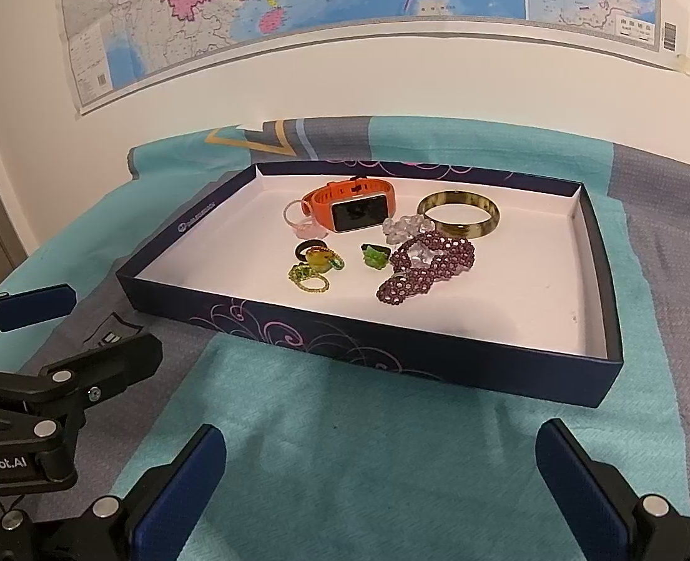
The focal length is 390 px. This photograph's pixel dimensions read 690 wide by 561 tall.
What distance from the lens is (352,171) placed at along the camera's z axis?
32.7cm

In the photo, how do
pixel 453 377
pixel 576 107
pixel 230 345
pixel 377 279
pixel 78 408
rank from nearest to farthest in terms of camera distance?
1. pixel 78 408
2. pixel 453 377
3. pixel 230 345
4. pixel 377 279
5. pixel 576 107

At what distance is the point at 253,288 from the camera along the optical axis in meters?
0.244

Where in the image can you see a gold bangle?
[461, 213]

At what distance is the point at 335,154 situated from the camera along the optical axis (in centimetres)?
42.7

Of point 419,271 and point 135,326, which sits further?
point 135,326

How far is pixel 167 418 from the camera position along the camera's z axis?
0.566ft

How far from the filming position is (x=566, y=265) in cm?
21.9

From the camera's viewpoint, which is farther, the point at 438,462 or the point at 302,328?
the point at 302,328

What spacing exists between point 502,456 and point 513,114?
332mm

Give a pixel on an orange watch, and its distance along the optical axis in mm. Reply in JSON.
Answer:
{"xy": [352, 207], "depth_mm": 273}

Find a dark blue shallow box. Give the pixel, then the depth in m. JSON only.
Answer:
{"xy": [377, 351], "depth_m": 0.170}

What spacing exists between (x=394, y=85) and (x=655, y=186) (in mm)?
291

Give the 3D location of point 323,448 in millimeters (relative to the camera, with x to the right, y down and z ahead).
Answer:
(-10, 70, 149)

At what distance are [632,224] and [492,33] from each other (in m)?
0.221

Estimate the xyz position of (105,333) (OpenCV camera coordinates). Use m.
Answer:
(-0.174, 0.033, 0.235)

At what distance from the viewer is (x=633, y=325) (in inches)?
6.70

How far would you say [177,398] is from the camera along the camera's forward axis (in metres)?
0.182

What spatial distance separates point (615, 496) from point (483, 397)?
0.100 meters

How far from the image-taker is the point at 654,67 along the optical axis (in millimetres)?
232
